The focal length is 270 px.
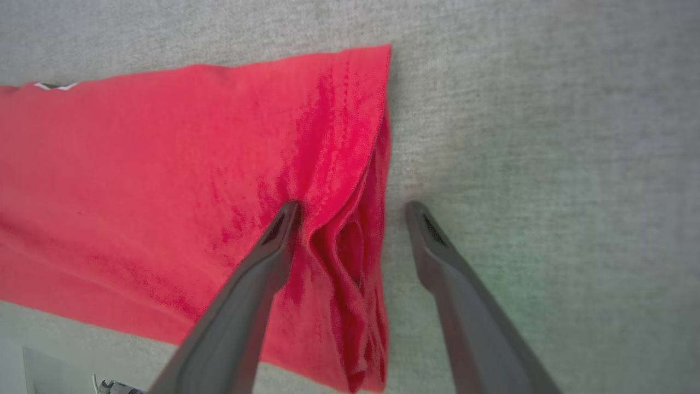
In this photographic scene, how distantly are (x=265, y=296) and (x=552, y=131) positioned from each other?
0.324 ft

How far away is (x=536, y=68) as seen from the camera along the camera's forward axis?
0.081 m

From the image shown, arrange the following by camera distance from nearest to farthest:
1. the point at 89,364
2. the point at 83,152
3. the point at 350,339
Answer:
the point at 350,339 < the point at 83,152 < the point at 89,364

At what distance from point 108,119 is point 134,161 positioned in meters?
0.024

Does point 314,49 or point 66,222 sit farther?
point 66,222

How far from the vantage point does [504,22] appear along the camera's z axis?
0.081 m

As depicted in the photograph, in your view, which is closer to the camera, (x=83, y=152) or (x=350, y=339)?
(x=350, y=339)

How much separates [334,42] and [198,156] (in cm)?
7.3

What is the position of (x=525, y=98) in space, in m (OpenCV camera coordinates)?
(0.055, -0.030, 0.082)

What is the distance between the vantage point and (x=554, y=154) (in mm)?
82

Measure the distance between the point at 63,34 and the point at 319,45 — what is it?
15.5cm

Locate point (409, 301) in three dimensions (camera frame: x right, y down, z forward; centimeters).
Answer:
(2.3, 4.1, 10.1)

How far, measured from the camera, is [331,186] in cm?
9.5

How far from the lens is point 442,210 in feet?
0.305

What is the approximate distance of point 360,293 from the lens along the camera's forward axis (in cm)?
9.8

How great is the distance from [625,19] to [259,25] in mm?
121

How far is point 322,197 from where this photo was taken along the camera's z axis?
9.7cm

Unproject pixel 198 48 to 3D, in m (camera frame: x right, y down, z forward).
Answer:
(-0.063, -0.061, 0.110)

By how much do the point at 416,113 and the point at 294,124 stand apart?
1.70 inches

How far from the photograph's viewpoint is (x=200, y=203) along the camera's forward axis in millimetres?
118

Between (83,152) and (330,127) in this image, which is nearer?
(330,127)

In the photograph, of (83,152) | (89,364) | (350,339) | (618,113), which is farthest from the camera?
(89,364)

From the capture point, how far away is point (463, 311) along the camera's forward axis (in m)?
0.065
